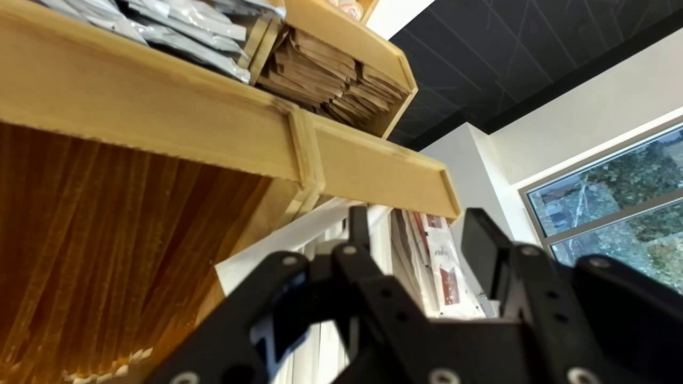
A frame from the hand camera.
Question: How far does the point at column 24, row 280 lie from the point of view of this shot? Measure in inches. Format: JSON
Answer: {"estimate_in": 6.8}

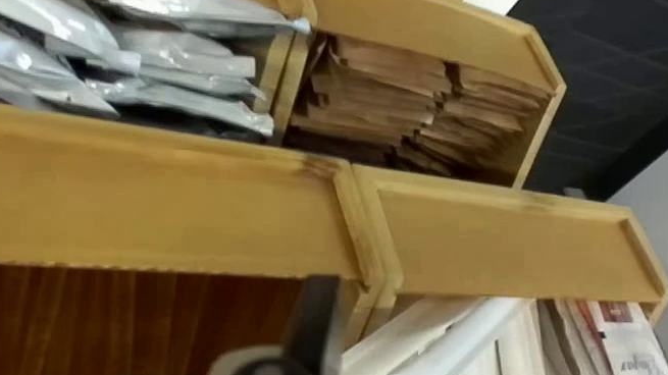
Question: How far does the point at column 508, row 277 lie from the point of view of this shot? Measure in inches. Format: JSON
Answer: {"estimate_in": 11.1}

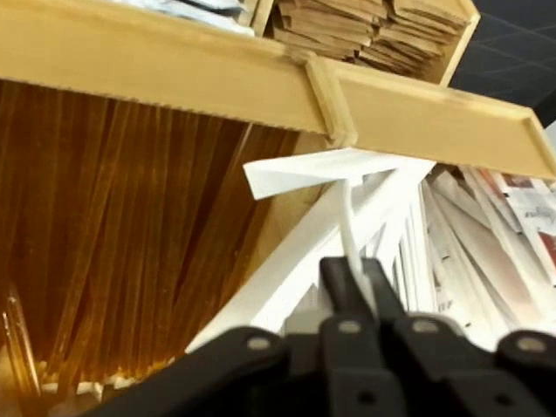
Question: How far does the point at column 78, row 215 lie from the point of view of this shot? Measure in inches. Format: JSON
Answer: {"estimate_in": 10.7}

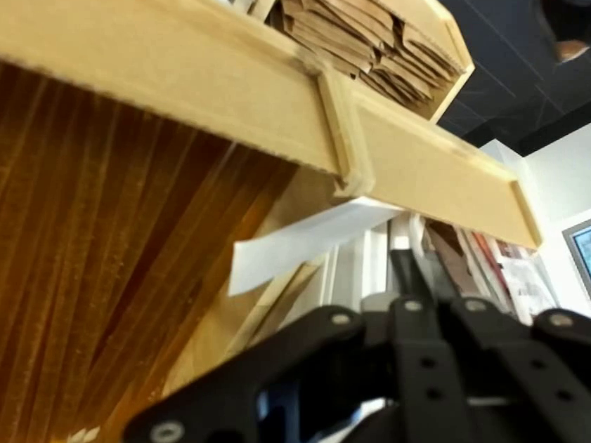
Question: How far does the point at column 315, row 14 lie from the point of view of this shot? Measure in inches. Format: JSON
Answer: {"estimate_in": 10.4}

